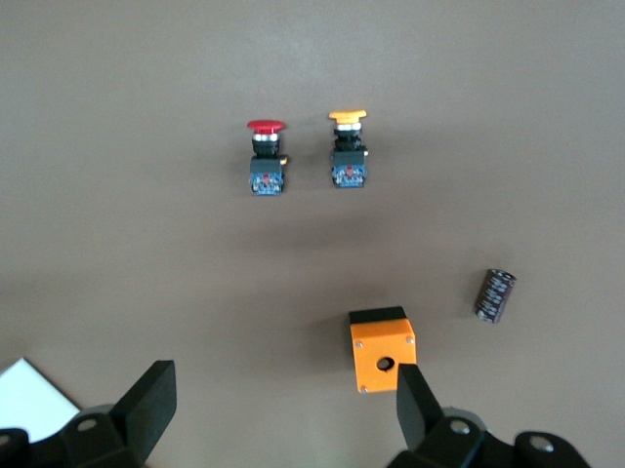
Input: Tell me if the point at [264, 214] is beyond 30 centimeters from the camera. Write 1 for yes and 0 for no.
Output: 1
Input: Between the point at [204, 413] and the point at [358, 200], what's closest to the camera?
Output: point at [358, 200]
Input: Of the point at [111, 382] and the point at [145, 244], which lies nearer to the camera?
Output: point at [145, 244]
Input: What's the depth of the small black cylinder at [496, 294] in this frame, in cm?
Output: 45.8
